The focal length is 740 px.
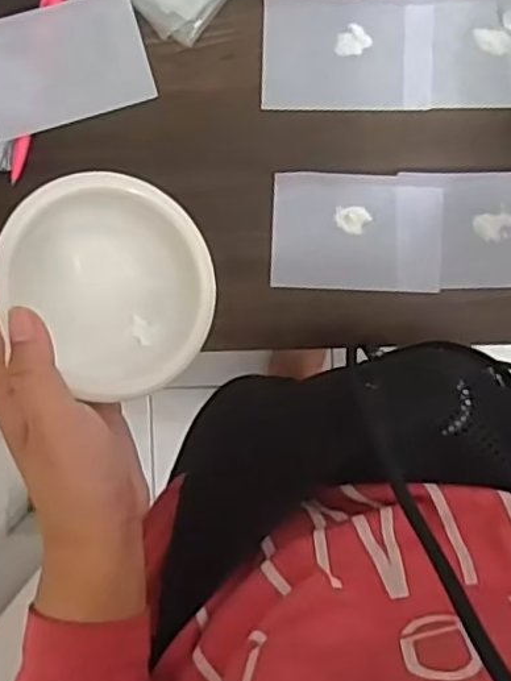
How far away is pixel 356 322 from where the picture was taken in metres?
0.497

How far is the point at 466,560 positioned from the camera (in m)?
0.330

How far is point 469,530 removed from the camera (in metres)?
0.337

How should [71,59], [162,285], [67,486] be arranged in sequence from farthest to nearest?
[71,59]
[162,285]
[67,486]

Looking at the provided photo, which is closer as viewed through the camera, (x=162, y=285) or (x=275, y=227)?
(x=162, y=285)

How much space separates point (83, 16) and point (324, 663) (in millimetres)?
390

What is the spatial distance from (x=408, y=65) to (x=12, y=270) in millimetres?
303

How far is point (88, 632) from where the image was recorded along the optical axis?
31.5 centimetres

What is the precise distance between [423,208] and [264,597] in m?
0.266

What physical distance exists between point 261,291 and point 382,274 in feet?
0.265

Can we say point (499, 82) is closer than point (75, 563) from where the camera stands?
No

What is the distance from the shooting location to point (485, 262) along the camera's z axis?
486mm

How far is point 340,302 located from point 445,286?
0.069 m

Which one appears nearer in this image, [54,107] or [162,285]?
[162,285]

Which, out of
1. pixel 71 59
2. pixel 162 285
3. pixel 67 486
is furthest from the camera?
pixel 71 59

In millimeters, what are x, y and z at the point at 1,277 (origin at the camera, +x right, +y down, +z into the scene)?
(-103, -26, 298)

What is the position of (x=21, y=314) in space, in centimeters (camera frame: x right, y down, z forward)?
(-9.1, -1.1, 28.8)

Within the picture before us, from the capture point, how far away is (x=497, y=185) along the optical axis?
1.567ft

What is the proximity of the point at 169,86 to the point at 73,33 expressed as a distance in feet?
0.231

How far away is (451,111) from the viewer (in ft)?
1.556

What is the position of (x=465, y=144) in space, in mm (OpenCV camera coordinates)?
(136, -129, 476)

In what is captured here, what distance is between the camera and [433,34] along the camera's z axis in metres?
0.467

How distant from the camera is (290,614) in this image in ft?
1.038
